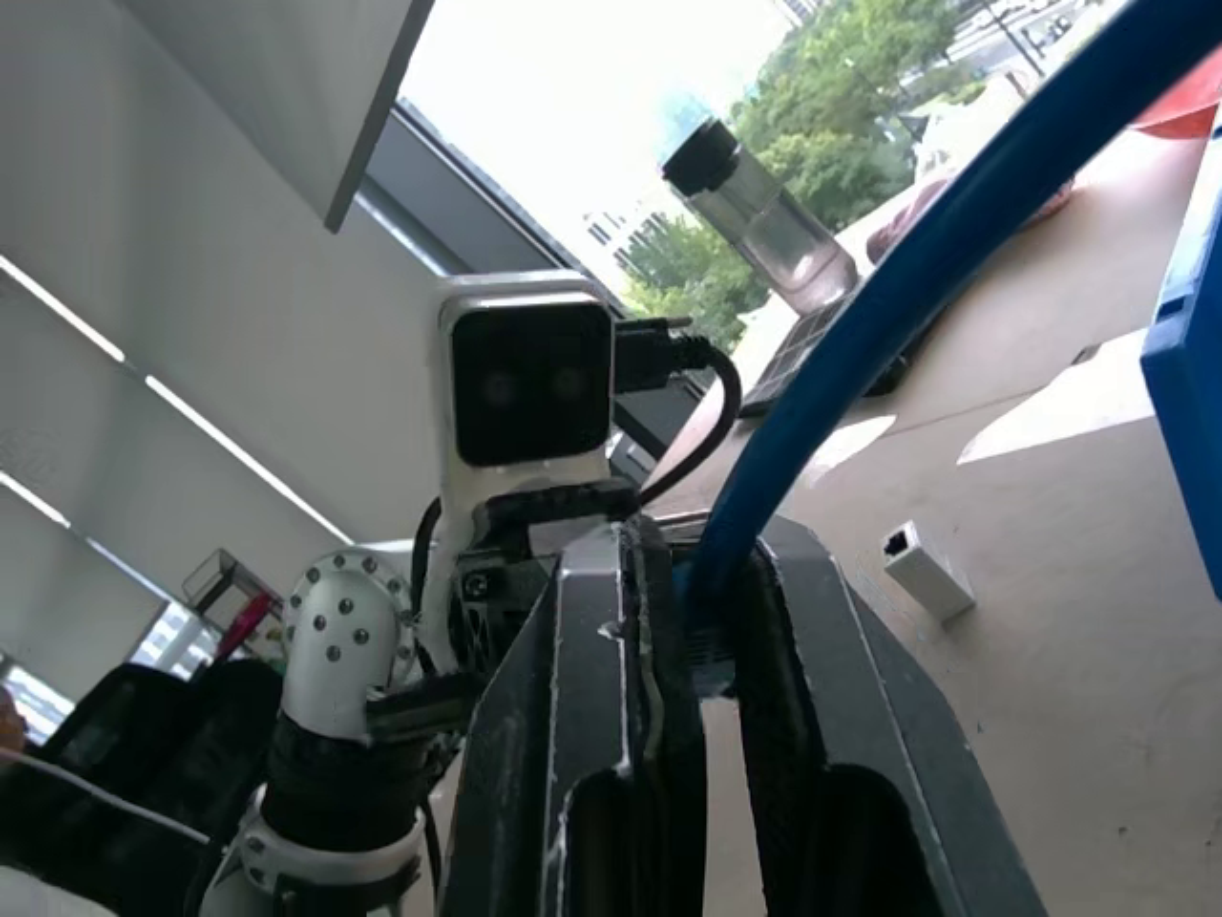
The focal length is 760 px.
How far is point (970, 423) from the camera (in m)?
0.396
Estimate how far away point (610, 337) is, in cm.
20.9
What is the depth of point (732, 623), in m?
0.082
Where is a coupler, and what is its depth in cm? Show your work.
Pixel: (930, 570)
Opposite edges: (889, 535), (961, 613)
Apparent span = √((961 − 889)² + (613 − 535)²) = 106 px
True span ≈ 4.2 cm
Distance from the camera = focal length × true span / apparent span = 760 × 4.2 / 106 = 30.1 cm
